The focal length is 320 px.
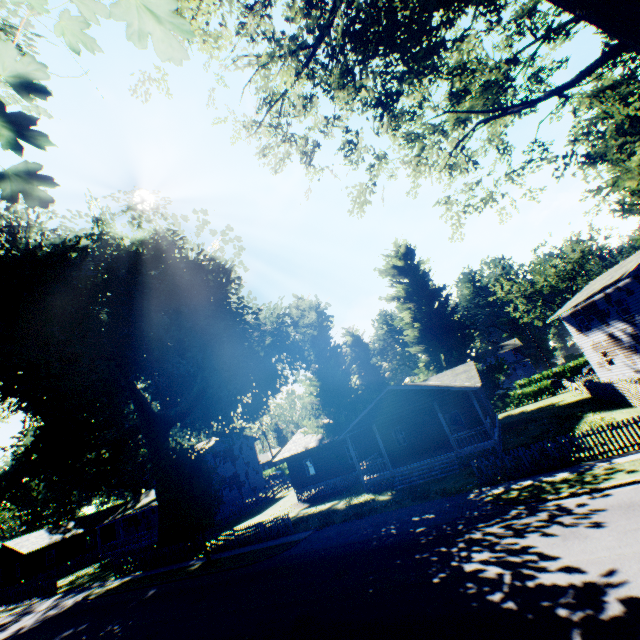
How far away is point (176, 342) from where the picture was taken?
2622 centimetres

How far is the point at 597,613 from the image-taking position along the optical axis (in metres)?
6.35

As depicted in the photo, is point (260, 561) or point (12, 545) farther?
point (12, 545)

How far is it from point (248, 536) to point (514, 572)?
18.8 metres

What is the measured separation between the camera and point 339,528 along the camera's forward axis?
18.1 m

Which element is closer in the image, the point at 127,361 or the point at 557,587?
the point at 557,587

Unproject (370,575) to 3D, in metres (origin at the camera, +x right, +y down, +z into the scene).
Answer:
(1.79, 9.04, 11.33)

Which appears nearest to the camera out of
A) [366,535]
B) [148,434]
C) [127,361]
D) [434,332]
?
[366,535]

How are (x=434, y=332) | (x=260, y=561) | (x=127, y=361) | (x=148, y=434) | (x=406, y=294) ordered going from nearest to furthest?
(x=260, y=561) < (x=127, y=361) < (x=148, y=434) < (x=434, y=332) < (x=406, y=294)

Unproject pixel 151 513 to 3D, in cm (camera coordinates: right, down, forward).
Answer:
(-2300, 2642, 4369)

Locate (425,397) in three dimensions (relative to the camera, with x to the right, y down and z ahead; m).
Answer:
(7.67, 5.63, 23.27)

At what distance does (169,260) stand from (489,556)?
25941 millimetres

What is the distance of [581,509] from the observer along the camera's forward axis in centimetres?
1051

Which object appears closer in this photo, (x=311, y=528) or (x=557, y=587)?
(x=557, y=587)

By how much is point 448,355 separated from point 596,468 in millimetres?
24624

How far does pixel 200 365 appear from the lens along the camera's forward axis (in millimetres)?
30328

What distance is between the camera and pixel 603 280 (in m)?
28.9

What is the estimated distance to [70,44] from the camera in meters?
2.74

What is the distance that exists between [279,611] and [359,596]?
10.4 feet

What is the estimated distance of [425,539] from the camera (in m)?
12.5

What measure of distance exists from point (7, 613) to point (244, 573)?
1272 inches

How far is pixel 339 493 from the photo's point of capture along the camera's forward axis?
93.3 feet

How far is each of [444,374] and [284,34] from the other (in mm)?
30261
